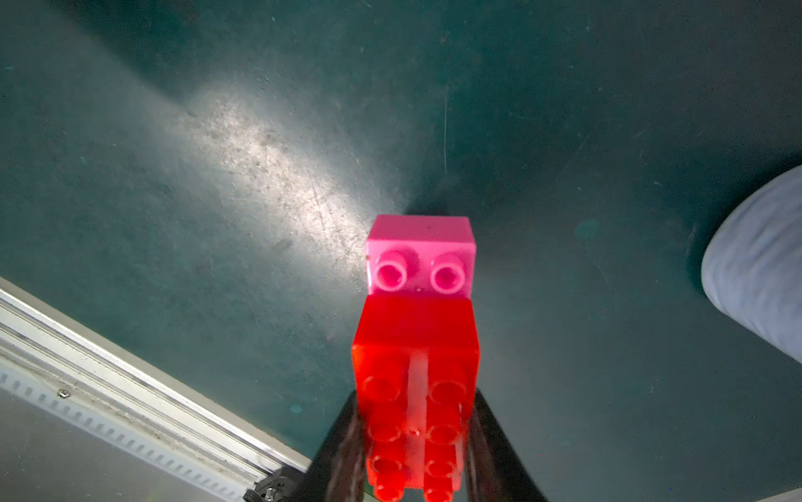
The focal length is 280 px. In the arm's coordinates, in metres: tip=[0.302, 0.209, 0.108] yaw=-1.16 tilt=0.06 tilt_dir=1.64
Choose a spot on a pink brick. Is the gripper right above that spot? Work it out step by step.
Pink brick: at (419, 249)
Spot straight below the gripper: (405, 408)
Offset right in the picture ≈ 0.003 m
Offset up in the picture ≈ 0.050 m
Picture right, in the arm's axes = (cos(yaw), sin(yaw)) = (cos(-1.16), sin(-1.16)) = (0.399, -0.917)
Picture up, in the arm's axes = (-sin(yaw), cos(yaw)) = (0.917, 0.399)
Move = offset right × picture right + offset up × picture up = 0.003 × (0.399, -0.917) + 0.050 × (0.917, 0.399) = (0.047, 0.017) m
New position = tip + move = (0.302, 0.209) + (0.047, 0.017) = (0.349, 0.226) m
Distance to move = √(0.047² + 0.017²) = 0.050 m
Lined up (within 0.02 m)? 0.050 ≥ 0.02, so no
